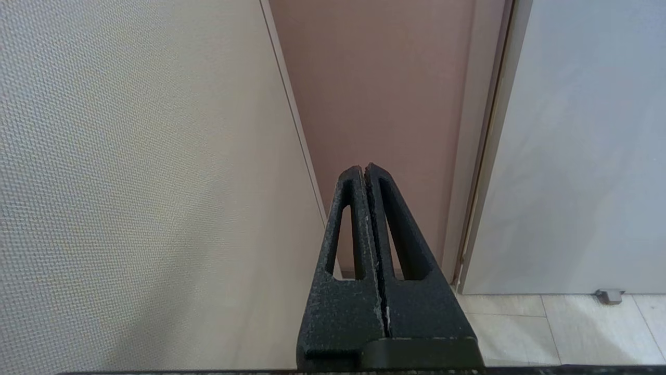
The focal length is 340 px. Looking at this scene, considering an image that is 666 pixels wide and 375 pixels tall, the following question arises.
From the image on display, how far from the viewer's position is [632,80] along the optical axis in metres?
0.402

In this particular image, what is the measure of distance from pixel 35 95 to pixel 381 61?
1.403 ft

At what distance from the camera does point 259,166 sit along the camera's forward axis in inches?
14.53

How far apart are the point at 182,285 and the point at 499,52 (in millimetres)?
473

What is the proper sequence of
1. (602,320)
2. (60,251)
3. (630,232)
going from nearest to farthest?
(60,251) → (630,232) → (602,320)

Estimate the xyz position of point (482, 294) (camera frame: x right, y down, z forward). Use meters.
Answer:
(0.346, 0.235, 0.772)

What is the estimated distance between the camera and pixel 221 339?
0.284 m

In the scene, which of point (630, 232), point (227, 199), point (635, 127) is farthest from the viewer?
point (630, 232)

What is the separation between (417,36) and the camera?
46.0 centimetres

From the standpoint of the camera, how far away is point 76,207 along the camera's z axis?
6.57 inches

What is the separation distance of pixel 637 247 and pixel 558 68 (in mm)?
447

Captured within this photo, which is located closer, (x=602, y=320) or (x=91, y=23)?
(x=91, y=23)

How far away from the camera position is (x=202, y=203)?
26.7cm

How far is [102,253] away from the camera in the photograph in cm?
18.0

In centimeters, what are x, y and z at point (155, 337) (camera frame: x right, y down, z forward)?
(-11.3, 9.3, 21.3)

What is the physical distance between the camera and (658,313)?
71.5 cm

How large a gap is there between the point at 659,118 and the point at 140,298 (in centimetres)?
61.3

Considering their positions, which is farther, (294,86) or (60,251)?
(294,86)

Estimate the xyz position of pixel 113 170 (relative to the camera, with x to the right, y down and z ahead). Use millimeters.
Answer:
(-124, -13, 188)

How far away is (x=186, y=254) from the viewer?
0.247 metres

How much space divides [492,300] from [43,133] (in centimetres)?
84.9

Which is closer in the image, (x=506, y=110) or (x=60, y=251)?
(x=60, y=251)

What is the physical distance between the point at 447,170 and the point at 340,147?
20.1 centimetres
